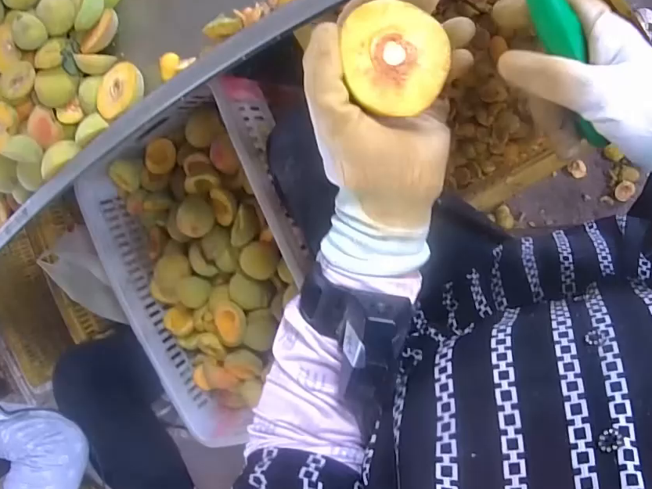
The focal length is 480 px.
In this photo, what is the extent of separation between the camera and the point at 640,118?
189 millimetres

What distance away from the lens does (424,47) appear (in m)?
0.25

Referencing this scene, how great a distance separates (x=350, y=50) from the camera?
0.25m

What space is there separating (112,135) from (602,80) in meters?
0.47

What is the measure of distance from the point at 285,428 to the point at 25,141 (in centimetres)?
47.5

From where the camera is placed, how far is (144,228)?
86.9 cm

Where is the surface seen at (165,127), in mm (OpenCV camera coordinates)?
(-258, -183, 715)

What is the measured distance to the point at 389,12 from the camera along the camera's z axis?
24.3 centimetres

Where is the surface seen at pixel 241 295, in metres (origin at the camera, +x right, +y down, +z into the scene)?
(-0.130, 0.076, 0.729)

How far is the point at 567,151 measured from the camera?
0.24m

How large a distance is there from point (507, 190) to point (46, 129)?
1.870ft

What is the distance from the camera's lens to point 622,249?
1.088 ft

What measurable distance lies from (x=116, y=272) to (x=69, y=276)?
206mm

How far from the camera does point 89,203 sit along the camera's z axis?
75.4cm

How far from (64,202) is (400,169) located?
0.98 meters

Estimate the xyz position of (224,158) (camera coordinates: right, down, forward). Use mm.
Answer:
(-152, -125, 689)

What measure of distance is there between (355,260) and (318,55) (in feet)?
0.39

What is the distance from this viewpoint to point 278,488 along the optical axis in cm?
25.2
